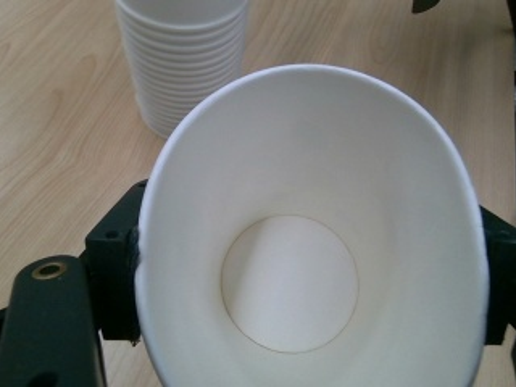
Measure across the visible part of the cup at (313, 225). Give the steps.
Real span ≈ 7.0 cm
Opposite edges: (139, 225), (479, 225)
Apparent span = 479 − 139 = 340 px
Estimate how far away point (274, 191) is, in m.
0.117
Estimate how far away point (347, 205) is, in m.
0.109
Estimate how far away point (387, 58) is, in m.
0.319
